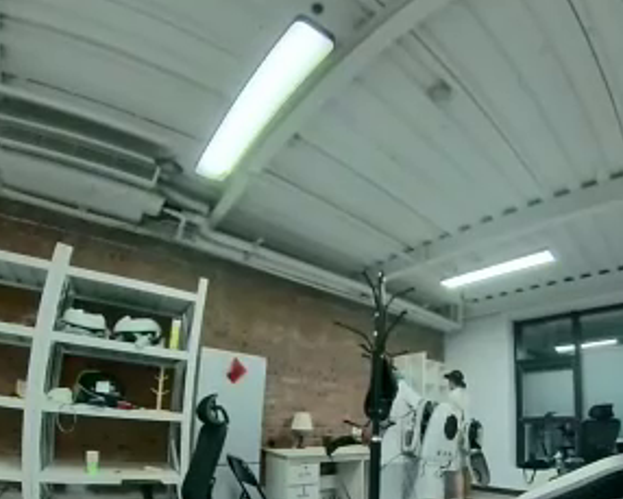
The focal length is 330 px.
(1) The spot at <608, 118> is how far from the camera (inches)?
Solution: about 64.4 in
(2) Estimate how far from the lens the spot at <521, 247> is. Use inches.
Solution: about 124.8 in
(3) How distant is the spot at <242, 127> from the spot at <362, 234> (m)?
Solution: about 1.840 m
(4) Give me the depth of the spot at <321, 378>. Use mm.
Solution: about 3535 mm
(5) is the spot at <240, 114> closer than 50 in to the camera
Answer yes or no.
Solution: no
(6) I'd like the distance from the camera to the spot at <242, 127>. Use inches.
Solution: about 75.8 in
